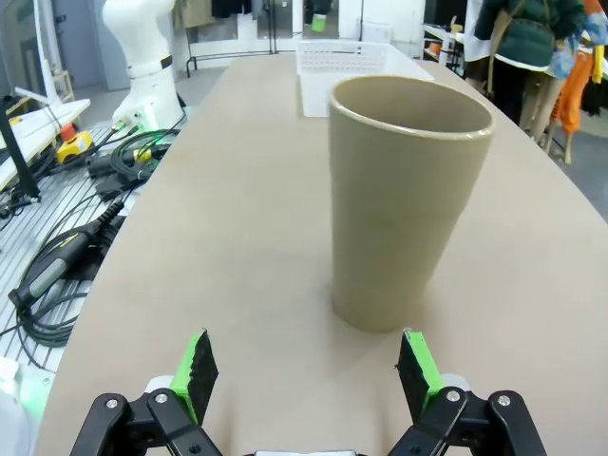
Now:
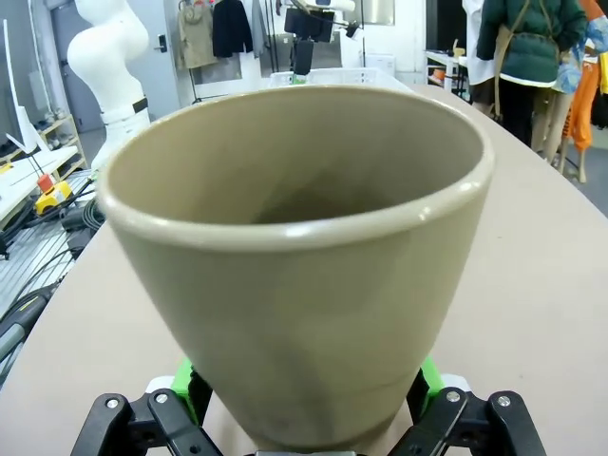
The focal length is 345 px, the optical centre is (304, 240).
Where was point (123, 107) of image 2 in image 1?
[150, 63]
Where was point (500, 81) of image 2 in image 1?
[494, 61]
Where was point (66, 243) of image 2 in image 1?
[92, 188]
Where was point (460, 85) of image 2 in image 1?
[454, 61]
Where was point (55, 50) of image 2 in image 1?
[50, 7]
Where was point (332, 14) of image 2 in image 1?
out of view
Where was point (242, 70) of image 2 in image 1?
[239, 31]
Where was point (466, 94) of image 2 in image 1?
[460, 69]
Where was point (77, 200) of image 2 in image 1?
[100, 149]
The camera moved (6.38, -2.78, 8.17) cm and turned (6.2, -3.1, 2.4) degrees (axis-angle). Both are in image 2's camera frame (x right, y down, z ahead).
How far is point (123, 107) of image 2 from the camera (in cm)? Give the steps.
In image 1: (150, 63)
Lens distortion: too large to triangulate
Estimated depth ≈ 63.7 cm
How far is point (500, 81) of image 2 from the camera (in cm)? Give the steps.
In image 1: (494, 61)
Lens distortion: too large to triangulate
Estimated depth ≈ 144.8 cm
